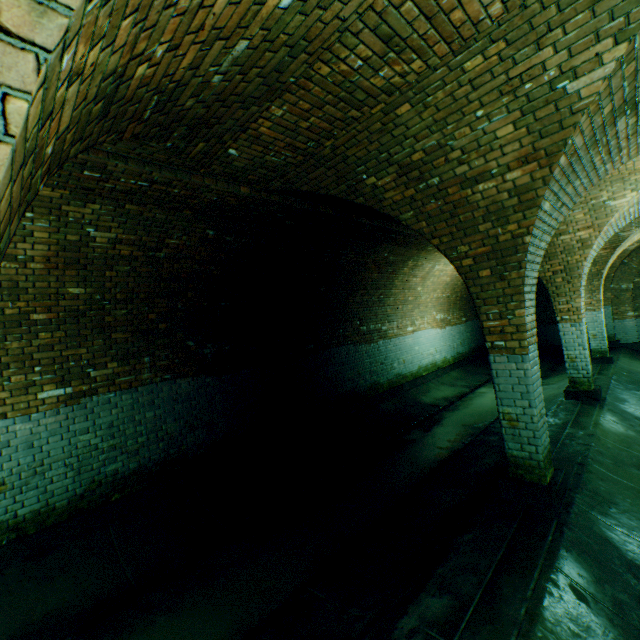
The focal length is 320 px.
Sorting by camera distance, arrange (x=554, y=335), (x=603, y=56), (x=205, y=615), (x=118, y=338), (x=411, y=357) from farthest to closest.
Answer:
(x=554, y=335) → (x=411, y=357) → (x=118, y=338) → (x=205, y=615) → (x=603, y=56)

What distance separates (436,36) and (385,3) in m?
0.51

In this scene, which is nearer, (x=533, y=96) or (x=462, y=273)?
(x=533, y=96)

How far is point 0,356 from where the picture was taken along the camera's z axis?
420 cm

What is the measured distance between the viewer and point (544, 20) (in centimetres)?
220

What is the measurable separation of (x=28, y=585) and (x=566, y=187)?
25.8 feet

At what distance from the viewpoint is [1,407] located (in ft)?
13.8

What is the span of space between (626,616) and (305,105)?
5048 mm

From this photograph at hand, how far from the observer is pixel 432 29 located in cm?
221

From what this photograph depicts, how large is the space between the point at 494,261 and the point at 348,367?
227 inches

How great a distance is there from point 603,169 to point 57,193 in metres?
6.48

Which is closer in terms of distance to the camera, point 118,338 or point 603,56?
point 603,56

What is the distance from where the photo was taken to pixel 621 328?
14.0 m

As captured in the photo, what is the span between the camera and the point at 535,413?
3.84 meters

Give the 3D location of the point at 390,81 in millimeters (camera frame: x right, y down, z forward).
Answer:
(581, -1967, 2639)

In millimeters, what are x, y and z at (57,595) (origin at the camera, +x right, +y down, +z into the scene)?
(-3115, 3269, 3797)

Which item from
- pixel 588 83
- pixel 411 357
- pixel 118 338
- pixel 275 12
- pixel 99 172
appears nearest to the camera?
pixel 275 12

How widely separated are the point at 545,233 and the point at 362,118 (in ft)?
8.72

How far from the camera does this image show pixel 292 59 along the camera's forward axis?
2256mm

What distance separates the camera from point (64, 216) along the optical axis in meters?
3.87

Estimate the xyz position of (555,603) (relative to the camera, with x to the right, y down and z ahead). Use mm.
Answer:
(1920, 2312, 2609)

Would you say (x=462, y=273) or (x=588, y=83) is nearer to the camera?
(x=588, y=83)

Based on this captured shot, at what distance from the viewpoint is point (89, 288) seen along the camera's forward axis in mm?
4664
